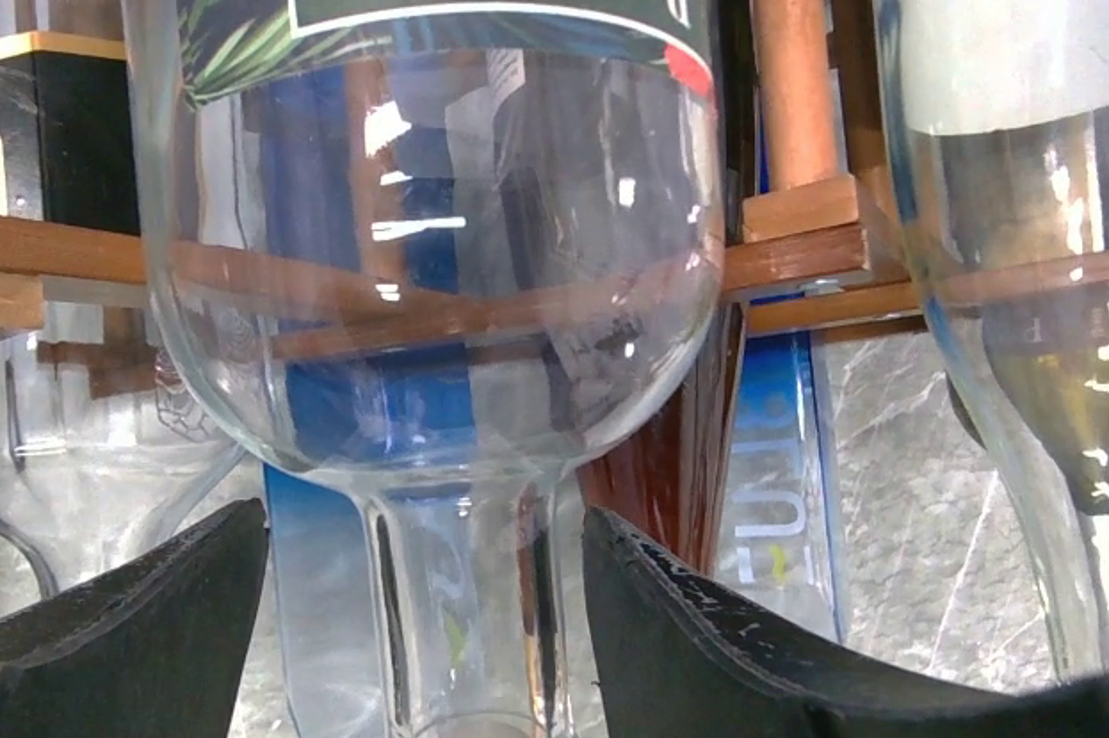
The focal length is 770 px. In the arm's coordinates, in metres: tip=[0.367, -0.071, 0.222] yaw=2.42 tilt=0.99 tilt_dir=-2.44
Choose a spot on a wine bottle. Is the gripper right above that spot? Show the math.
Wine bottle: pixel (429, 320)
Spot straight below the gripper: (422, 521)
Offset right in the image ~ -0.008 m
Offset up in the image ~ 0.027 m
Image right, in the arm's axes = (cos(yaw), sin(yaw)) = (cos(2.42), sin(2.42)) = (-0.751, 0.661)
Image up, in the arm's axes = (-sin(yaw), cos(yaw)) = (-0.661, -0.751)
Move = offset right * image right + offset up * image up = -0.008 * (-0.751, 0.661) + 0.027 * (-0.661, -0.751) = (-0.012, -0.026) m
Target = tip + move = (0.367, -0.071) + (-0.012, -0.026) = (0.355, -0.097) m
Distance to move = sqrt((-0.012)**2 + (-0.026)**2) = 0.029 m
Lined up (within 0.02 m)? 0.029 >= 0.02, so no
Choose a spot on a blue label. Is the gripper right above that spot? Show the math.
Blue label: pixel (773, 468)
Spot straight below the gripper: (422, 521)
Offset right in the image ~ 0.183 m
Offset up in the image ~ 0.018 m
Image right, in the arm's axes = (cos(yaw), sin(yaw)) = (cos(2.42), sin(2.42)) = (-0.751, 0.661)
Image up, in the arm's axes = (-sin(yaw), cos(yaw)) = (-0.661, -0.751)
Move = offset right * image right + offset up * image up = 0.183 * (-0.751, 0.661) + 0.018 * (-0.661, -0.751) = (-0.149, 0.107) m
Target = tip + move = (0.367, -0.071) + (-0.149, 0.107) = (0.218, 0.036) m
Distance to move = sqrt((-0.149)**2 + 0.107**2) = 0.183 m
Lined up (within 0.02 m)? 0.183 >= 0.02, so no
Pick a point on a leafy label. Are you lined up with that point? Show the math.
Leafy label: pixel (234, 41)
Spot straight below the gripper: (422, 521)
Offset right in the image ~ -0.034 m
Offset up in the image ~ 0.061 m
Image right, in the arm's axes = (cos(yaw), sin(yaw)) = (cos(2.42), sin(2.42)) = (-0.751, 0.661)
Image up, in the arm's axes = (-sin(yaw), cos(yaw)) = (-0.661, -0.751)
Move = offset right * image right + offset up * image up = -0.034 * (-0.751, 0.661) + 0.061 * (-0.661, -0.751) = (-0.015, -0.068) m
Target = tip + move = (0.367, -0.071) + (-0.015, -0.068) = (0.352, -0.139) m
Distance to move = sqrt((-0.015)**2 + (-0.068)**2) = 0.070 m
Lined up (within 0.02 m)? 0.070 >= 0.02, so no
